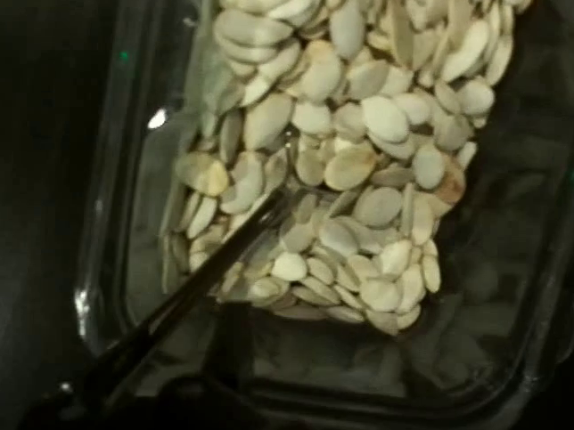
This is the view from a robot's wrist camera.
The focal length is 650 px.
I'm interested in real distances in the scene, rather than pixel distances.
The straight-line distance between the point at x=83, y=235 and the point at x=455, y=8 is 15.1 cm.
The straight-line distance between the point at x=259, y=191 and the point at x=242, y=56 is 4.5 cm.
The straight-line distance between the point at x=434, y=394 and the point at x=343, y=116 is 11.3 cm.
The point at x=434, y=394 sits 24.9 cm from the camera.
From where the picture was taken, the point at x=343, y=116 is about 22.4 cm away.
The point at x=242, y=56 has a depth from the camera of 21.9 cm.
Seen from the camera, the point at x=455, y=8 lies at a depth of 22.5 cm.
